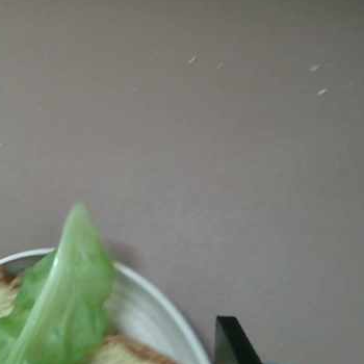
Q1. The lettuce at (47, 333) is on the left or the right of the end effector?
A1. Left

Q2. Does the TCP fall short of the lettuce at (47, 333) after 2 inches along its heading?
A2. No

